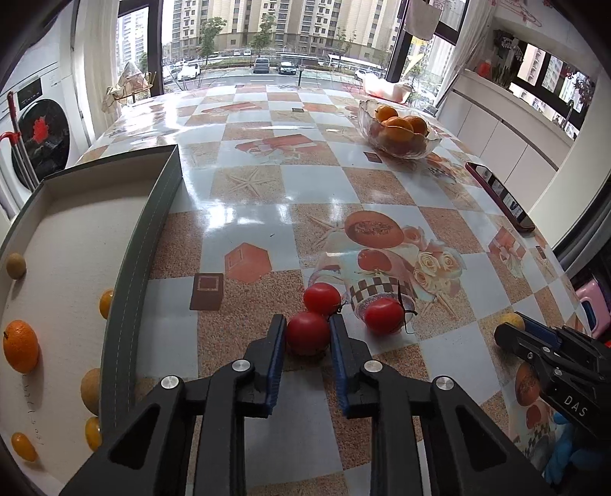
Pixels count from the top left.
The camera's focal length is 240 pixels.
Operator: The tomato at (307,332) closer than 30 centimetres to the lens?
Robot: Yes
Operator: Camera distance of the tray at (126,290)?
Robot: 9.8 centimetres
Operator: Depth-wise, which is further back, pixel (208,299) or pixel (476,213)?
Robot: Pixel (476,213)
